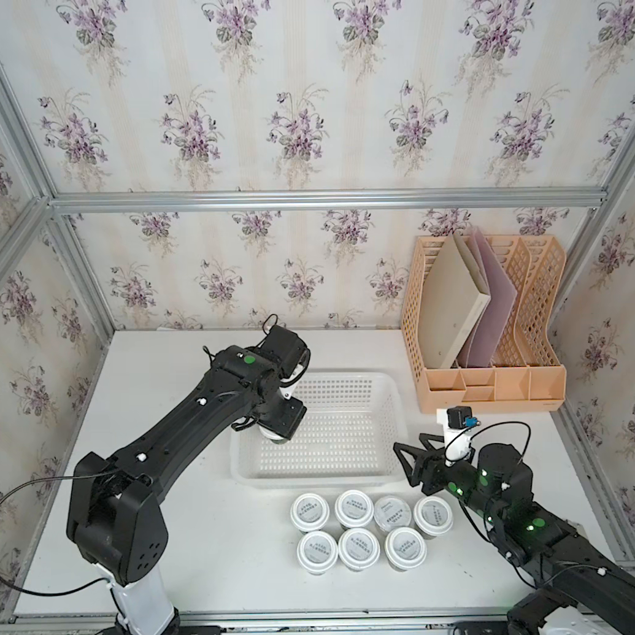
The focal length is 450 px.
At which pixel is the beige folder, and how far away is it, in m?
(455, 280), 0.959 m
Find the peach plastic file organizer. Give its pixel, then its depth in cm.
(477, 311), 90.1 cm
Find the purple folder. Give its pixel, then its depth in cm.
(479, 345), 105.4 cm
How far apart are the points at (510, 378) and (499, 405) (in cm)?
6.9
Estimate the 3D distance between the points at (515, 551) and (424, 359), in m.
0.531
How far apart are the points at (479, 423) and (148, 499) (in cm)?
47.4
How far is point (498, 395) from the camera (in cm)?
103.9
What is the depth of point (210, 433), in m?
0.539
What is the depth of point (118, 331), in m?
1.246
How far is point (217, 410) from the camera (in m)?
0.540
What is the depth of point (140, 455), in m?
0.479
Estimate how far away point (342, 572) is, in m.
0.835
